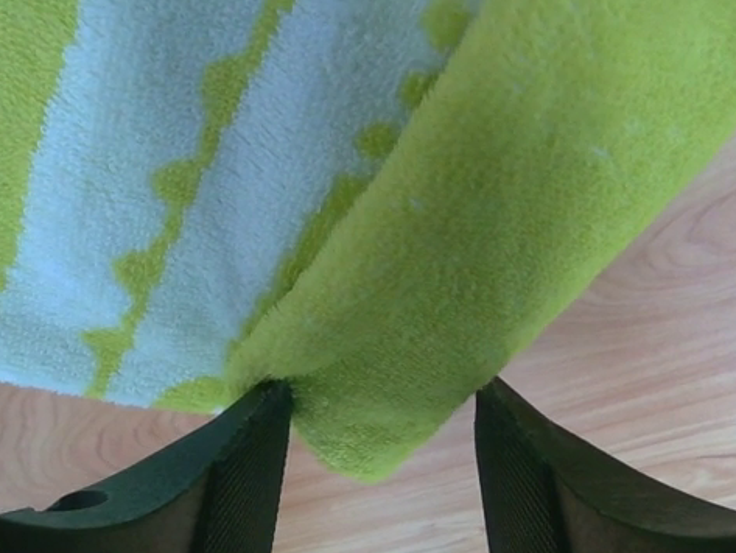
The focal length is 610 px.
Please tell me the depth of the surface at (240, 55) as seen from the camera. Approximately 9.7 cm.
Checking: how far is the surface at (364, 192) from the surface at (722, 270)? Approximately 8.2 cm.
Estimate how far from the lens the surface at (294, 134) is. Approximately 10.4 cm.
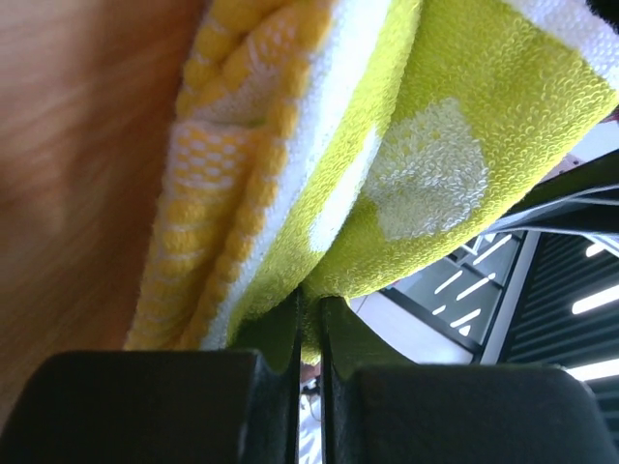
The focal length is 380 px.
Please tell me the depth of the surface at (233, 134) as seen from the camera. Approximately 7.8 cm.
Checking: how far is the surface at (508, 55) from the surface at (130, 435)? Approximately 9.7 cm.
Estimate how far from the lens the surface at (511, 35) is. Approximately 8.1 cm.
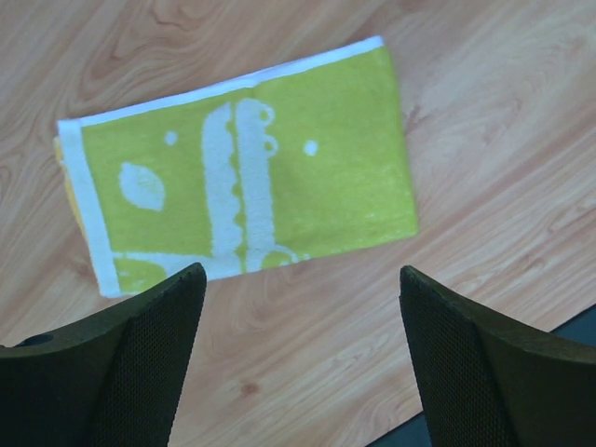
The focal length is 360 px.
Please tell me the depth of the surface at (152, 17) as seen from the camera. Approximately 24.0 cm.
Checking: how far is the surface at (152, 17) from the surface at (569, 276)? Approximately 35.4 cm.
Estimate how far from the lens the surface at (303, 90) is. Approximately 23.4 cm.
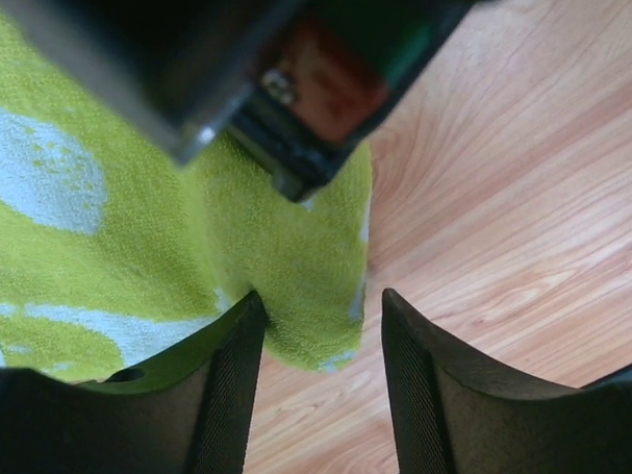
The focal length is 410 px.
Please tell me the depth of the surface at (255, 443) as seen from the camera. Approximately 21.2 cm.
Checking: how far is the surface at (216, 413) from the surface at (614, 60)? Approximately 14.3 cm.
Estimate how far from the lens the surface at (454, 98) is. Approximately 12.2 cm.
